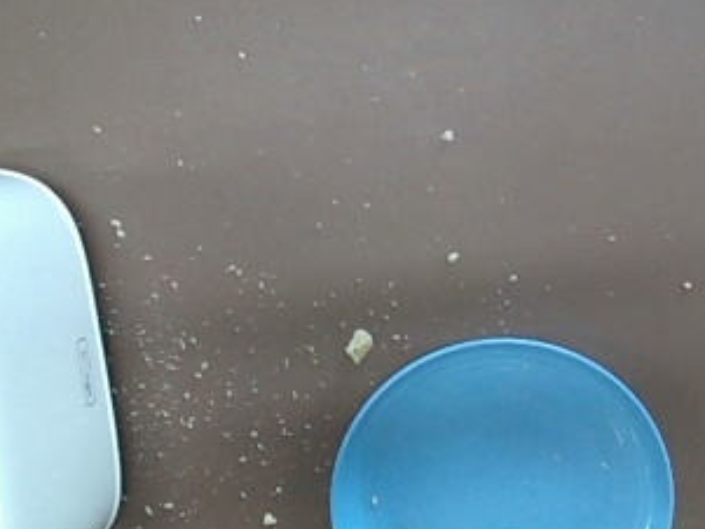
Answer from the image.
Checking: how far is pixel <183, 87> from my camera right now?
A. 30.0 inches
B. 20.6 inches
B. 20.6 inches
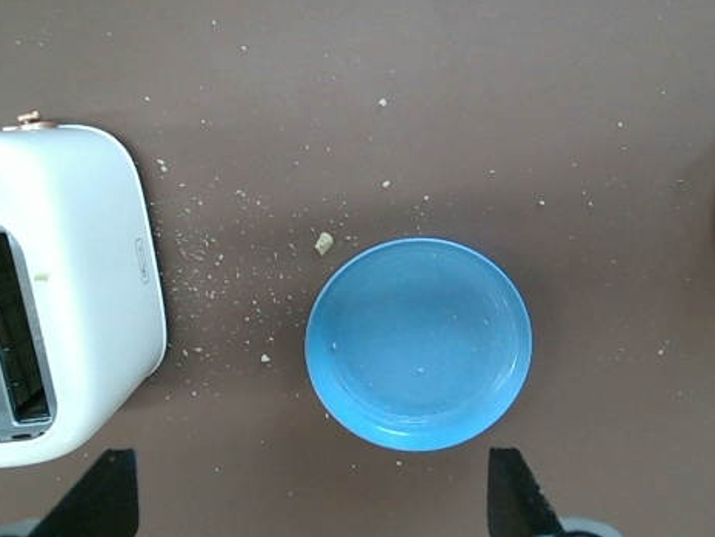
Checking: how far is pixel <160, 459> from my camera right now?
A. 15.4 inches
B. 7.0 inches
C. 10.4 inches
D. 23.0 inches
D. 23.0 inches
